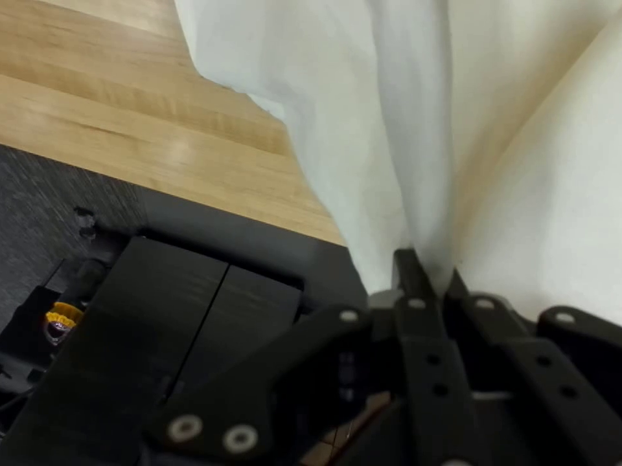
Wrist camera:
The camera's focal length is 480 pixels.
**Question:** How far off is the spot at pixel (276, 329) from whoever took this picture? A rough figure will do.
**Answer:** Roughly 218 cm.

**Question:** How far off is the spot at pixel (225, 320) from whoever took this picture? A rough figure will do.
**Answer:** Roughly 217 cm.

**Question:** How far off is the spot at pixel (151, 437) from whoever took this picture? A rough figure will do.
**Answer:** Roughly 8 cm.

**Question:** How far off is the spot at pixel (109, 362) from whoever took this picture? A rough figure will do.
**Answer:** Roughly 202 cm.

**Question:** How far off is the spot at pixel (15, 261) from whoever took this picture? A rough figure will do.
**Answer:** Roughly 318 cm.

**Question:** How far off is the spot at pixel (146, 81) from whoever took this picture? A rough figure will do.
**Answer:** Roughly 36 cm.

